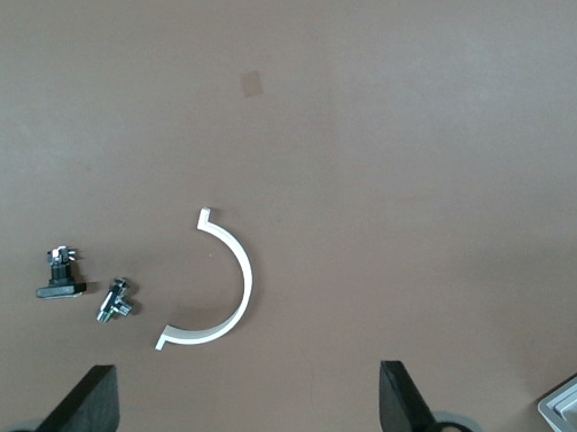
<question>How far does the camera sit from the spot at (x=571, y=398) (inches)? Digits only.</question>
<answer>22.9</answer>
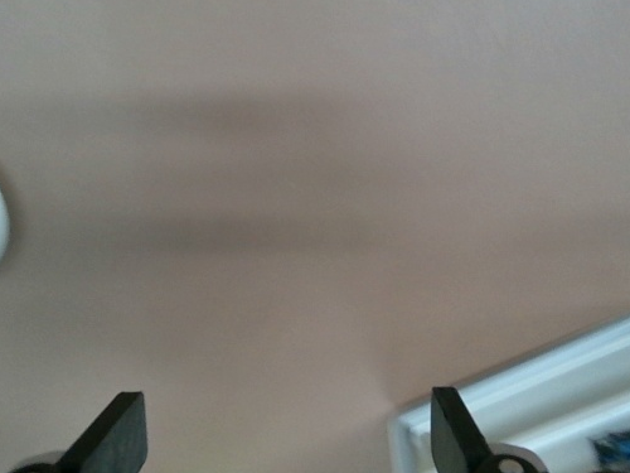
<question>How far does the camera sit from the spot at (x=171, y=106) (inches)? Digits only.</question>
<answer>15.4</answer>
